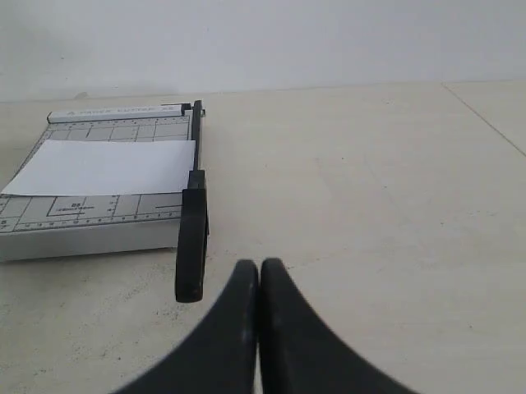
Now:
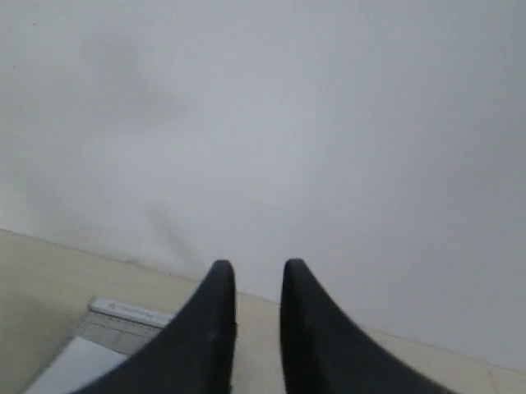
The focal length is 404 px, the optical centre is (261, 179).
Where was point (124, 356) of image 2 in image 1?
[98, 141]
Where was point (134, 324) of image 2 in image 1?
[99, 122]
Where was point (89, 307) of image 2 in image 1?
[49, 120]
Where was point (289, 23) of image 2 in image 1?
out of view
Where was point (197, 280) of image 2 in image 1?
[154, 94]
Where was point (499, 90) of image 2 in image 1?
out of view
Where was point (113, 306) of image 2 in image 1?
[72, 113]
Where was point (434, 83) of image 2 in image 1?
out of view
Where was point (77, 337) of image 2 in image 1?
[46, 140]
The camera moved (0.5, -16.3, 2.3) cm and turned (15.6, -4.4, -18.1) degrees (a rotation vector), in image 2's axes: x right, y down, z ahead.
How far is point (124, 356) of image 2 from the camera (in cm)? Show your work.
Same point in image 1: (98, 141)
Lens distortion: small
Corrected for the turn = (98, 141) rotated by (-15.6, 4.4, 18.1) degrees = (135, 207)
Parallax in y = 207 - 356 = -149 px
Pixels from centre = 207 - 179 = 28 px
Depth = (focal length · move down - pixels from centre · move ahead) / parallax = (404 · (-16.3) - 28 · 2.3) / (-149) = (-6585.2 - 64.4) / (-149) = -6649.6 / (-149) = 44.6 cm
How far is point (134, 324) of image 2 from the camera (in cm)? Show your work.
Same point in image 1: (99, 122)
Lens distortion: small
Corrected for the turn = (99, 122) rotated by (-15.6, 4.4, 18.1) degrees = (144, 190)
Parallax in y = 190 - 324 = -134 px
Pixels from centre = 190 - 179 = 11 px
Depth = (focal length · move down - pixels from centre · move ahead) / parallax = (404 · (-16.3) - 11 · 2.3) / (-134) = (-6585.2 - 25.3) / (-134) = -6610.5 / (-134) = 49.3 cm
